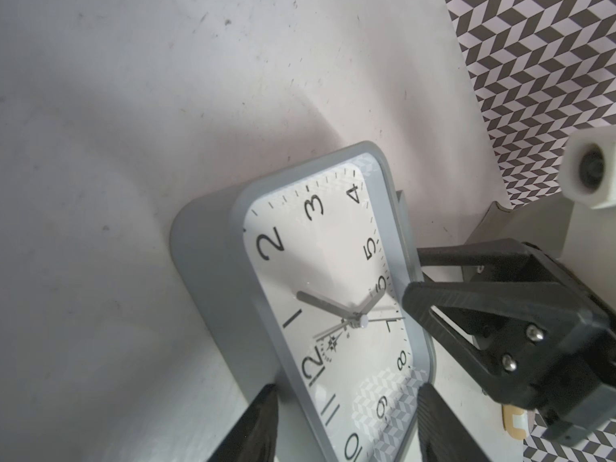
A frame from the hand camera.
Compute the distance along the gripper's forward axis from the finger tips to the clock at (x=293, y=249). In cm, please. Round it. around 4cm
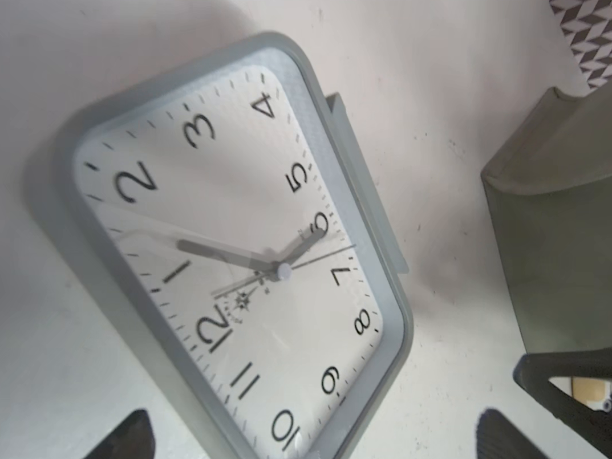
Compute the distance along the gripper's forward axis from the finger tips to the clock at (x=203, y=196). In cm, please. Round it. around 6cm
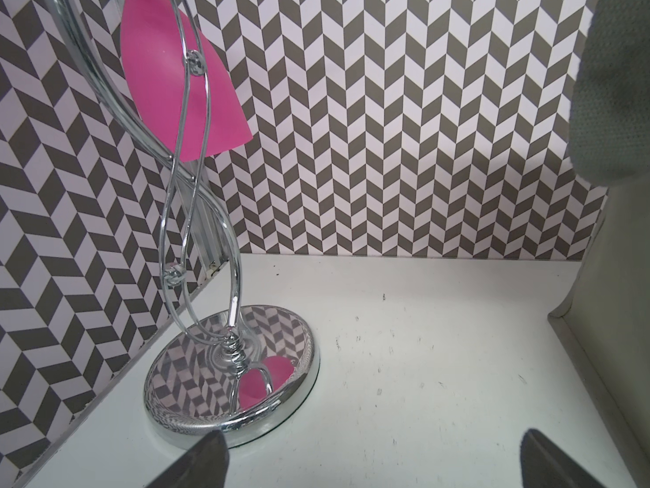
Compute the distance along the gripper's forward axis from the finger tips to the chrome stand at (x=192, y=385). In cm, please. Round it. around 13cm
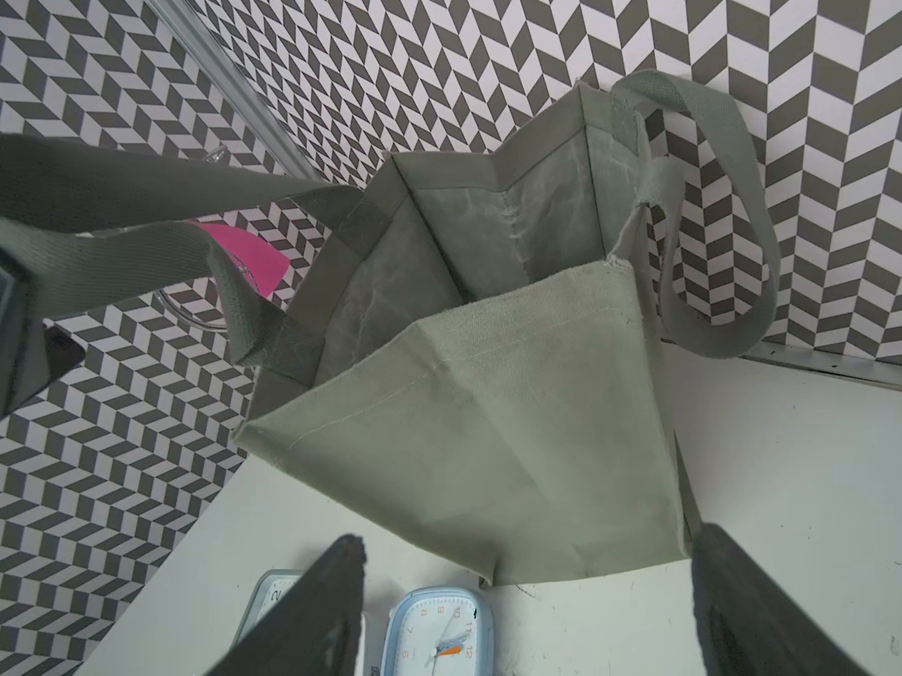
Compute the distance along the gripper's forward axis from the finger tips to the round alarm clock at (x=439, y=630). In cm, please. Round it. around 15cm
